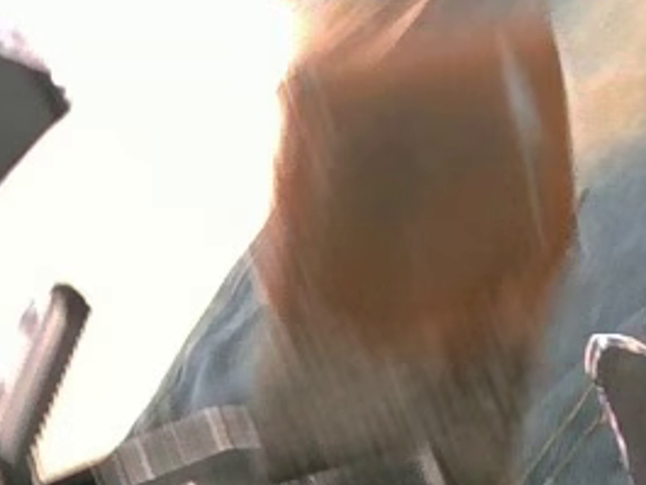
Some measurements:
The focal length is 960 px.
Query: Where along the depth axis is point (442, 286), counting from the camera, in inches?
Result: ~4.8in
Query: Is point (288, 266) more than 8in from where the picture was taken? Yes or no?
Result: no
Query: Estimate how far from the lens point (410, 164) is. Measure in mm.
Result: ~121mm
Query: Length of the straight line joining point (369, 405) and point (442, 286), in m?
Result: ~0.019m
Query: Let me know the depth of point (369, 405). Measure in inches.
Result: ~5.0in
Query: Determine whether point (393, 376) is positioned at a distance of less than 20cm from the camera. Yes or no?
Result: yes
